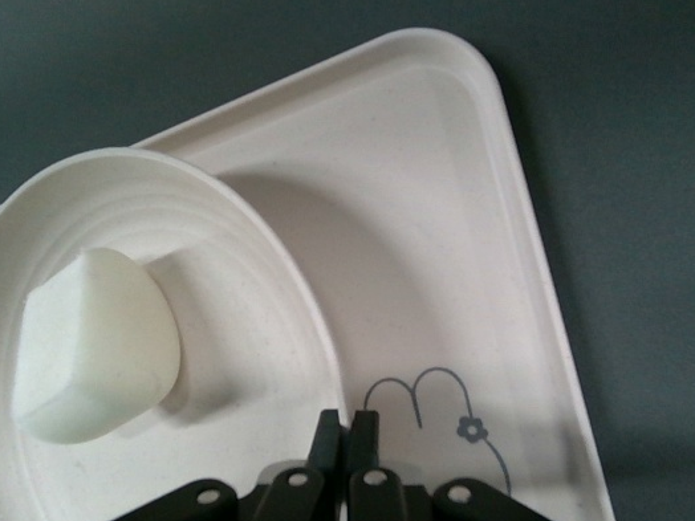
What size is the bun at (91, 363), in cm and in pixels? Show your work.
Actual span ≈ 5.1 cm
Edges: (46, 283), (125, 422)
Span in the image = sqrt((125 - 46)^2 + (422 - 283)^2) = 160 px
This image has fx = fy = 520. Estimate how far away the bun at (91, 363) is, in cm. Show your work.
Distance from the camera = focal length * actual span / span in the image = 520 * 5.1 / 160 = 16.6 cm
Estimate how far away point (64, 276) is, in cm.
16.2
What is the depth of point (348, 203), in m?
0.197
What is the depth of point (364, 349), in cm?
19.1
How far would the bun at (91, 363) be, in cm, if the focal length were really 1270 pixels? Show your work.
Distance from the camera = focal length * actual span / span in the image = 1270 * 5.1 / 160 = 40.5 cm
